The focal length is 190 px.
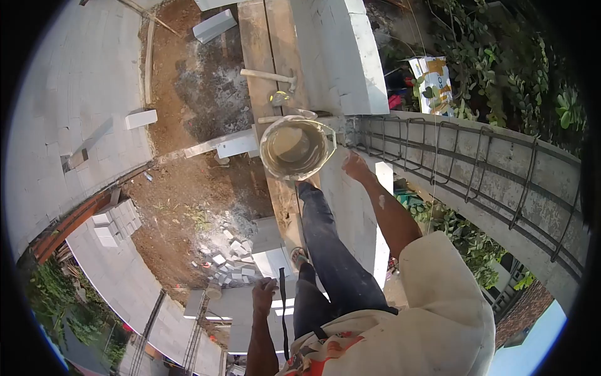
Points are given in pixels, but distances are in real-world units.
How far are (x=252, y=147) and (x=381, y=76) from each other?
0.815 metres

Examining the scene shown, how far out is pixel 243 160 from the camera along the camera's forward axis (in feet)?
8.732

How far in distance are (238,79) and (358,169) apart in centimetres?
251.9

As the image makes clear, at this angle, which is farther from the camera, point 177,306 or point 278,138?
point 177,306

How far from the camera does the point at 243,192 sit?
9.190ft

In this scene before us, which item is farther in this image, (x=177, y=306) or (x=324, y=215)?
(x=177, y=306)

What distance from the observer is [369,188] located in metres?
0.493

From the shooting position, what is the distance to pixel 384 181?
87.8 centimetres

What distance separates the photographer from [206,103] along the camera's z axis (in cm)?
230.2

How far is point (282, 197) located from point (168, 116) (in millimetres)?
2480

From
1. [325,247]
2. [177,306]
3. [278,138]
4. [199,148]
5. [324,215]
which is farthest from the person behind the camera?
[177,306]

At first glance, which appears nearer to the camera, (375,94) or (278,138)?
(375,94)

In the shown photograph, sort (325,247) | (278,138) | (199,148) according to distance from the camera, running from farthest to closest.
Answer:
1. (199,148)
2. (278,138)
3. (325,247)

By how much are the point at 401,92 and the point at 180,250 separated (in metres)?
4.661

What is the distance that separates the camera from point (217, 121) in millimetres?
2498

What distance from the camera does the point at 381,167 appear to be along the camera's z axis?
841 mm

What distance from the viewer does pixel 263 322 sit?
0.463 metres

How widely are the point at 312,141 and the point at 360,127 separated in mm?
337

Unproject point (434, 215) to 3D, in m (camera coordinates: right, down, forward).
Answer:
(1.535, 0.328, 1.819)

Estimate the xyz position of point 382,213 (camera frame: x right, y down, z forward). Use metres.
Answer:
(0.191, 0.062, 0.427)

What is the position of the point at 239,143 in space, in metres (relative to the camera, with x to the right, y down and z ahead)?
(-0.375, -0.260, 1.108)

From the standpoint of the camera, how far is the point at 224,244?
3.107 meters

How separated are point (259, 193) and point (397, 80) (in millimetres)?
2686
